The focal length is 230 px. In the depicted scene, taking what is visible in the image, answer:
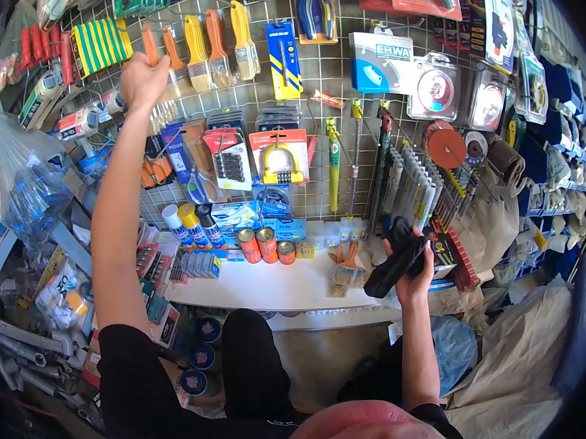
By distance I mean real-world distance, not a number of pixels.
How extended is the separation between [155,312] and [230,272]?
11.59 inches

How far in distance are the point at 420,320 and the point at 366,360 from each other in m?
0.576

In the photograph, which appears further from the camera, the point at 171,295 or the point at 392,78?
the point at 171,295

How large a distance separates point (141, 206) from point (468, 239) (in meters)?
1.198

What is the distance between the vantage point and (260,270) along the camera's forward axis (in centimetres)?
73.9

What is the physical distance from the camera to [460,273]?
1.813 ft

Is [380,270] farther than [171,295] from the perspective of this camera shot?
No

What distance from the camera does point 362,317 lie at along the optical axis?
0.894 meters

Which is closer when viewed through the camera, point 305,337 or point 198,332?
point 198,332

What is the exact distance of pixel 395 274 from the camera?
44.4 cm

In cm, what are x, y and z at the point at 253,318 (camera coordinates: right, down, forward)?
(-9.5, 24.7, 51.6)

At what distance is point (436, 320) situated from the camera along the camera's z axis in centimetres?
66.2

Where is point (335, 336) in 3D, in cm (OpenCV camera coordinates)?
(20.1, 52.7, 91.5)

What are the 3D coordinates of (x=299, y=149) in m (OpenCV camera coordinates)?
(0.015, -0.139, 0.434)

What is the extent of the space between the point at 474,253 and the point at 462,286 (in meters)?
0.111

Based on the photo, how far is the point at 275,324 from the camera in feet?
3.054

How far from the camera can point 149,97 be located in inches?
10.51

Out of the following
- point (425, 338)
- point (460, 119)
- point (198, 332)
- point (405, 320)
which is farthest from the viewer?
point (198, 332)

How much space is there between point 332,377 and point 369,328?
286 millimetres

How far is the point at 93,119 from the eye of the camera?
1.006 ft

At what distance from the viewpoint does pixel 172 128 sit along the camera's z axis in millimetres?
512

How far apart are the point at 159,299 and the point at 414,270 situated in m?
0.720

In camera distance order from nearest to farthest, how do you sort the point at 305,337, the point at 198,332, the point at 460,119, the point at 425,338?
the point at 425,338 → the point at 460,119 → the point at 198,332 → the point at 305,337
